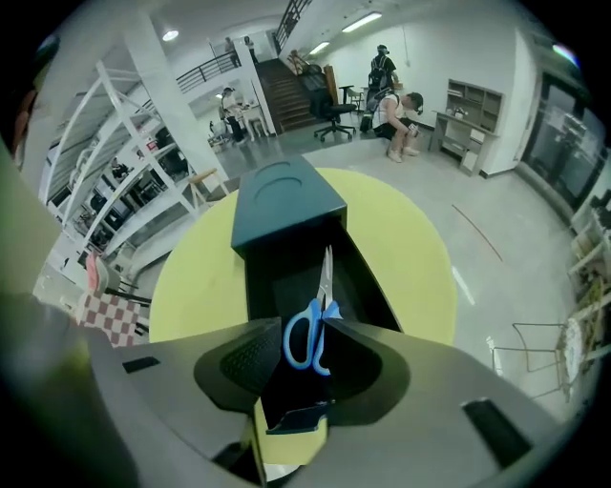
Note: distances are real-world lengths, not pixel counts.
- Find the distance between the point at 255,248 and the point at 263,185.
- 4.8 inches
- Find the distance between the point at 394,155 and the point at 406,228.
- 81.4 inches
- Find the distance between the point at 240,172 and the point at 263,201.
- 70.8 inches
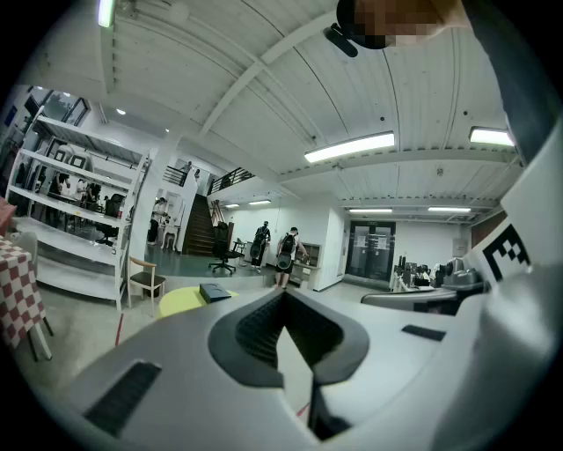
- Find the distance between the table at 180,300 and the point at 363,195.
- 161.8 inches
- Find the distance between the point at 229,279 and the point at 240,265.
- 45.4 inches
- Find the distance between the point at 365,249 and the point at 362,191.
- 106.6 inches
